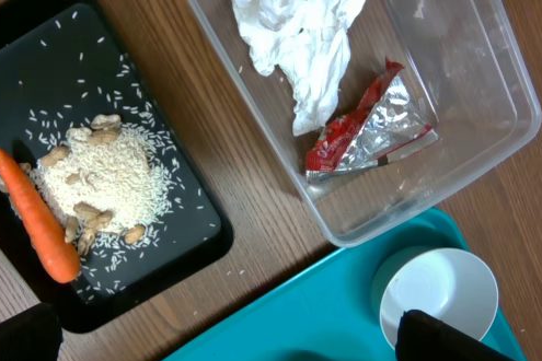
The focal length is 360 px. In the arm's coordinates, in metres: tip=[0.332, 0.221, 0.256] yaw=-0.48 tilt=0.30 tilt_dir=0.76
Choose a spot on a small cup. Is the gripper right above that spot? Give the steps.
Small cup: pixel (439, 282)
Going straight down, the gripper lands at: (203, 186)
Error right in the image ≈ 0.252 m
Error up in the image ≈ -0.105 m
Image right, in the arm's axes = (cos(yaw), sin(yaw)) = (cos(-0.48), sin(-0.48)) = (0.887, -0.462)
Image up, in the arm's axes = (-sin(yaw), cos(yaw)) = (0.462, 0.887)
Move = error right · image right + error up · image up = 0.252 · (0.887, -0.462) + (-0.105) · (0.462, 0.887) = (0.175, -0.210) m
New position = tip + move = (0.332, 0.221) + (0.175, -0.210) = (0.507, 0.011) m
Distance to move = √(0.175² + (-0.210)²) = 0.273 m
Lined up (within 0.02 m)? 0.273 ≥ 0.02, so no
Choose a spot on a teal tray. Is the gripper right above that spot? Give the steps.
Teal tray: pixel (308, 328)
Going straight down, the gripper lands at: (203, 186)
Error right in the image ≈ 0.113 m
Error up in the image ≈ -0.158 m
Image right, in the arm's axes = (cos(yaw), sin(yaw)) = (cos(-0.48), sin(-0.48)) = (0.887, -0.462)
Image up, in the arm's axes = (-sin(yaw), cos(yaw)) = (0.462, 0.887)
Move = error right · image right + error up · image up = 0.113 · (0.887, -0.462) + (-0.158) · (0.462, 0.887) = (0.027, -0.192) m
New position = tip + move = (0.332, 0.221) + (0.027, -0.192) = (0.359, 0.029) m
Distance to move = √(0.027² + (-0.192)²) = 0.194 m
Lined up (within 0.02 m)? 0.194 ≥ 0.02, so no
